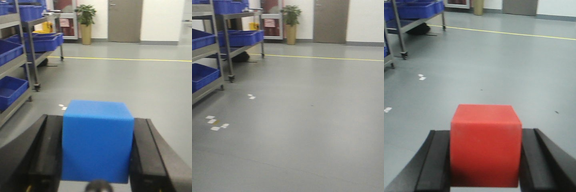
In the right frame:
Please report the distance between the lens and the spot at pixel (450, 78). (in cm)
About 212.6 cm.
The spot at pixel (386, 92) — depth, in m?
About 1.905 m.
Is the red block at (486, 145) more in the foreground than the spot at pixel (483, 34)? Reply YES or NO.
YES.
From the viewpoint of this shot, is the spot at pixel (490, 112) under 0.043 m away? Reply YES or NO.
NO.
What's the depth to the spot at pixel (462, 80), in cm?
About 209.3 cm.
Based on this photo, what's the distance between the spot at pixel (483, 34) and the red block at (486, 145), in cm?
About 339.4 cm.
